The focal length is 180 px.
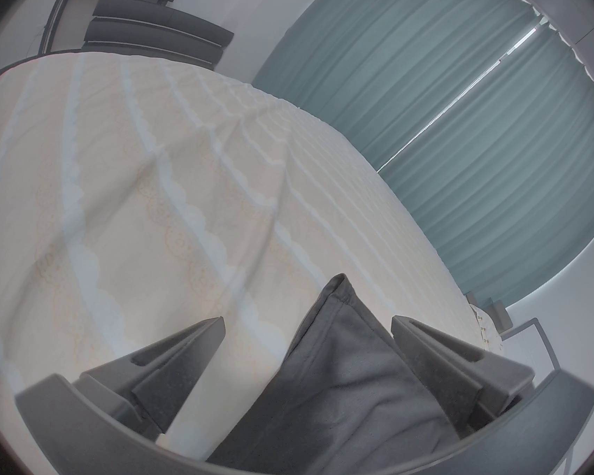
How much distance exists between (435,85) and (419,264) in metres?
1.386

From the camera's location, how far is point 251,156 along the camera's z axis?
21.9cm

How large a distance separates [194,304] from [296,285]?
8.2cm

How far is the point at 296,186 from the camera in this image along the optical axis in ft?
0.808

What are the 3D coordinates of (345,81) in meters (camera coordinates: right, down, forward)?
(0.387, -1.280, 1.165)

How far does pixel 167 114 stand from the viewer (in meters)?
0.161

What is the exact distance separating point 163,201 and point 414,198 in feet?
4.840

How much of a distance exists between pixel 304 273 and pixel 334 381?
3.65 inches

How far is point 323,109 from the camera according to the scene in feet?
4.388

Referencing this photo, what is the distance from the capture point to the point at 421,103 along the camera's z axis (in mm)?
939

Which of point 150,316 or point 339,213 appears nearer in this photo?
point 150,316

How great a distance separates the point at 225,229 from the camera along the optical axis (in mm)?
137

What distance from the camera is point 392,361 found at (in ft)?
0.495

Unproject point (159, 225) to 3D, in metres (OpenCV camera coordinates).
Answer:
(-0.091, -0.008, 0.104)

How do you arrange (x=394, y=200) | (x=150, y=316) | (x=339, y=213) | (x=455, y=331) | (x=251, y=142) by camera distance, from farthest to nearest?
1. (x=394, y=200)
2. (x=455, y=331)
3. (x=339, y=213)
4. (x=251, y=142)
5. (x=150, y=316)

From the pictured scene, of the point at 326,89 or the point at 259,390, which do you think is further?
the point at 326,89

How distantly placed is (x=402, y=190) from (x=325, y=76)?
3.898 ft

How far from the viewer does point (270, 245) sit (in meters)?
0.157

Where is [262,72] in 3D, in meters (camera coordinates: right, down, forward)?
(-0.401, -1.776, 1.511)

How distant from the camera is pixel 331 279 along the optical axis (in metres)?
0.179

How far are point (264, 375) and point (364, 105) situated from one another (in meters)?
1.633

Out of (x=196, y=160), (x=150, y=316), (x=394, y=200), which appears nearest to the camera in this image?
(x=150, y=316)
